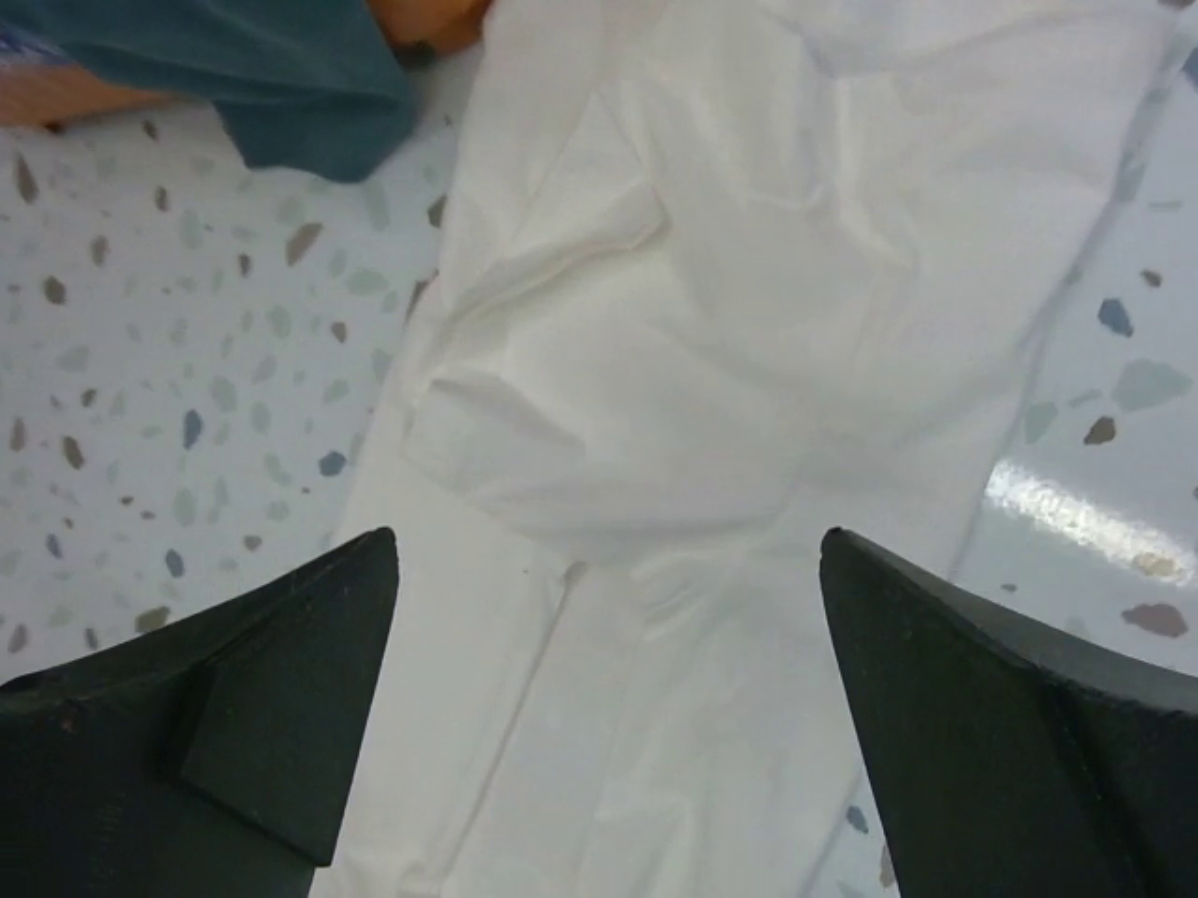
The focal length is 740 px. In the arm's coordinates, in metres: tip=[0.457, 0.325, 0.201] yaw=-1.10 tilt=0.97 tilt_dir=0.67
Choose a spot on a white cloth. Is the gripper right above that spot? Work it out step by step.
White cloth: at (762, 238)
Spot straight below the gripper: (722, 527)
Offset right in the image ~ 0.019 m
Offset up in the image ~ 0.119 m
Image right, in the arm's axes = (cos(yaw), sin(yaw)) = (cos(-1.10), sin(-1.10)) = (0.454, -0.891)
Image up, in the arm's axes = (-sin(yaw), cos(yaw)) = (0.891, 0.454)
Move = offset right * image right + offset up * image up = 0.019 * (0.454, -0.891) + 0.119 * (0.891, 0.454) = (0.115, 0.037) m
Target = tip + move = (0.457, 0.325) + (0.115, 0.037) = (0.572, 0.362) m
Length of the move = sqrt(0.115**2 + 0.037**2) = 0.121 m
Lined up (within 0.02 m)? 0.121 >= 0.02, so no
